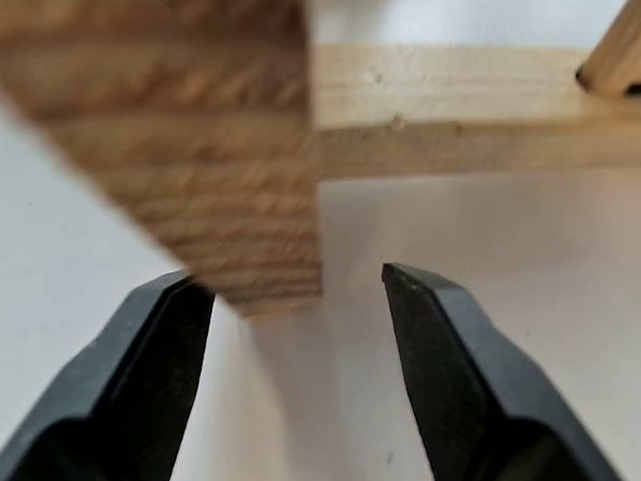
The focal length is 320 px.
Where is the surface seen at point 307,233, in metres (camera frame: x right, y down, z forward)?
(-0.003, -0.001, 0.062)

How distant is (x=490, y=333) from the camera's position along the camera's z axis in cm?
6.1

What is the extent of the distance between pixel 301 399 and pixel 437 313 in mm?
48

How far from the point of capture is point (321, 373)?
0.09 meters

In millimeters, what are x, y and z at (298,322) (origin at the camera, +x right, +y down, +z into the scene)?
(-7, 26, 100)

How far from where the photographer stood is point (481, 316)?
65mm

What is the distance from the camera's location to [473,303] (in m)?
0.07

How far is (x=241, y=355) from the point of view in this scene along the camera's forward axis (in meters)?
0.10

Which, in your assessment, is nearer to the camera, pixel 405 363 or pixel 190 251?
pixel 190 251

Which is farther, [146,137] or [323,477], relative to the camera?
[323,477]

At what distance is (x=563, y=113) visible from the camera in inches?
3.41

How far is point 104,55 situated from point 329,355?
0.09 m

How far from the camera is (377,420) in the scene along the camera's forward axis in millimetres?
89

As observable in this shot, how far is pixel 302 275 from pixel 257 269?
0.044ft

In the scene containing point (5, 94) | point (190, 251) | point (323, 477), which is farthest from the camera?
point (323, 477)

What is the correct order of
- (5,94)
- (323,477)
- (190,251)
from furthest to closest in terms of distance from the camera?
(323,477), (190,251), (5,94)

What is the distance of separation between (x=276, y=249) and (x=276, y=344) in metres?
0.04

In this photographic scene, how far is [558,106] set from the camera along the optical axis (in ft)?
0.29

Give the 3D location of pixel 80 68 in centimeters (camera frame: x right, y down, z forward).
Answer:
(-2.3, -1.7, 3.2)

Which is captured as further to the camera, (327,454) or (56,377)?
(327,454)

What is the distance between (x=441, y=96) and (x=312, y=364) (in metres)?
0.08

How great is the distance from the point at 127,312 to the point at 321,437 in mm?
60

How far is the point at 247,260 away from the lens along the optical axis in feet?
0.22
